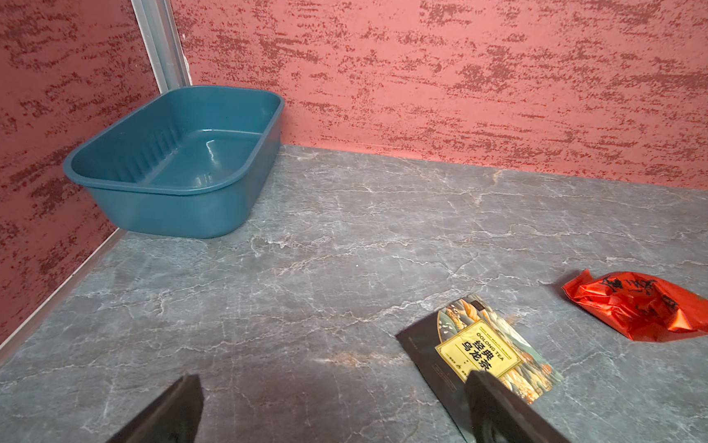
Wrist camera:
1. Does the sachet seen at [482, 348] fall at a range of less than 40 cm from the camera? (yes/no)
yes
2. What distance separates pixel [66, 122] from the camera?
25.9 cm
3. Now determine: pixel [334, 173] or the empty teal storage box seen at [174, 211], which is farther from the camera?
pixel [334, 173]
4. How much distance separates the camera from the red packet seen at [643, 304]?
22.9 cm
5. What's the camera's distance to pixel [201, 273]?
23.8 cm
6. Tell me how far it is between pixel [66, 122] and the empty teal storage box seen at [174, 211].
15.6 cm
